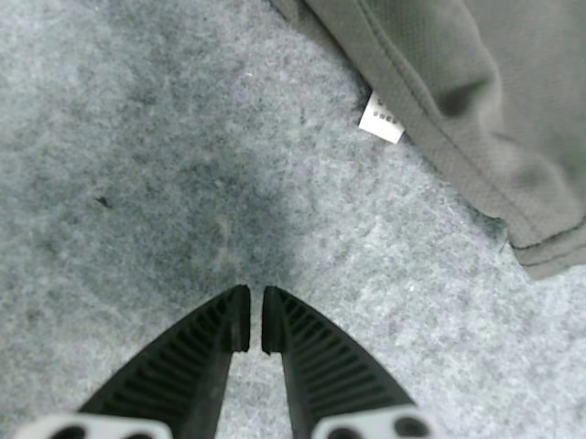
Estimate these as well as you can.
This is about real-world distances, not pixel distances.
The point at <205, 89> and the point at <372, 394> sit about 102 mm from each other.
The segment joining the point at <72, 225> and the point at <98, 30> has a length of 62 mm.
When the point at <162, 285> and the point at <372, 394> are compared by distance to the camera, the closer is the point at <372, 394>.
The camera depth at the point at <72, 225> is 126 mm.
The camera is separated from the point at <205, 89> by 133 mm.
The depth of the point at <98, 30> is 131 mm.
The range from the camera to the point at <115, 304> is 126 mm.
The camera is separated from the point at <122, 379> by 85 mm.
